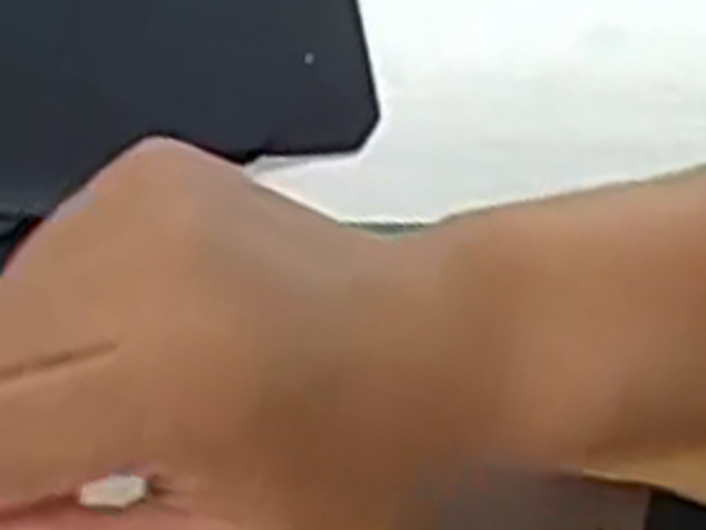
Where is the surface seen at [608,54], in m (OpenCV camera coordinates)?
(0.076, -0.063, 0.532)

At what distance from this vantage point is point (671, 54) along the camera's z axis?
0.536 metres

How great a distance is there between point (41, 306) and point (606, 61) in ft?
0.877

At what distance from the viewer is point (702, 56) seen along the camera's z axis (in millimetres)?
537

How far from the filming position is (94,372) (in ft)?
0.967

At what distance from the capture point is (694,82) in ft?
1.748

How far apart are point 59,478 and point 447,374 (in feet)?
0.275

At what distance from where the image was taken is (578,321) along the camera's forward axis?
1.152 feet

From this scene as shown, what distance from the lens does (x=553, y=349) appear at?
13.74 inches

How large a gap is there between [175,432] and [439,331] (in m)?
0.066

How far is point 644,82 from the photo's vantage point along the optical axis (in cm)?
52.8

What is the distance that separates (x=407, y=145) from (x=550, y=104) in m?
0.047

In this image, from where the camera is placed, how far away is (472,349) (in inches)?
13.43

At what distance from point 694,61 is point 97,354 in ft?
0.943

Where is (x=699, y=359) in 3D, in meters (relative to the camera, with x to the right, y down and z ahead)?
(0.069, 0.019, 0.359)

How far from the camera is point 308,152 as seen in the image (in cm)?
49.5

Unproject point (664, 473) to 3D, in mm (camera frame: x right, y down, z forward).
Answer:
(67, 45, 390)
